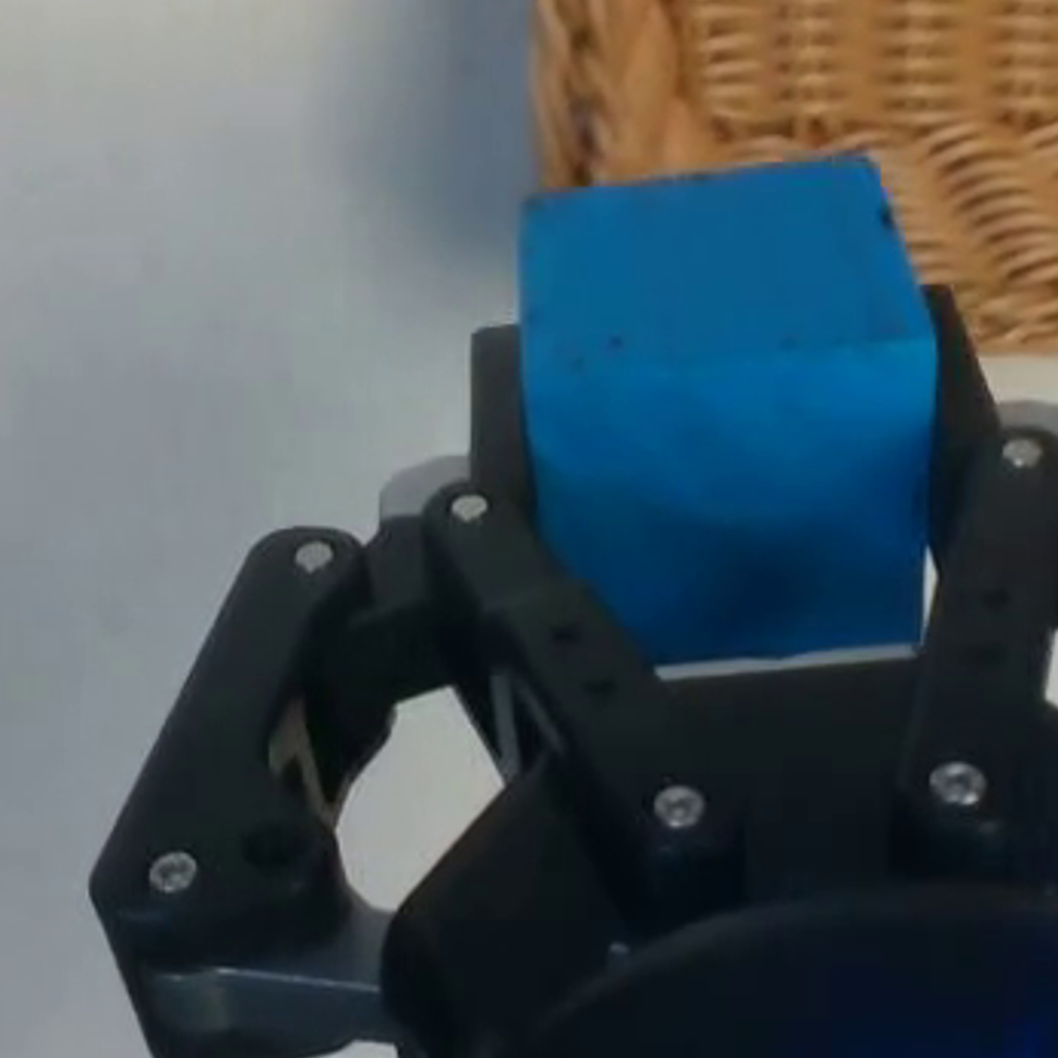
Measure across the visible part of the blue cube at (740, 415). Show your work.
Actual size ≈ 4.1 cm
Endpoints: (527, 436), (935, 397)
Apparent size = √((935 - 527)² + (436 - 397)²) = 410 px
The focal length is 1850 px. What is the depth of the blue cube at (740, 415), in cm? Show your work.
Depth = focal length · actual size / apparent size = 1850 · 4.1 / 410 = 18.5 cm
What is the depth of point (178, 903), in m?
0.15
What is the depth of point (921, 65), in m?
0.39
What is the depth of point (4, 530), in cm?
44.0
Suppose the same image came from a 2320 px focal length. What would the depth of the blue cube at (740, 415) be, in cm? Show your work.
Depth = focal length · actual size / apparent size = 2320 · 4.1 / 410 = 23.2 cm
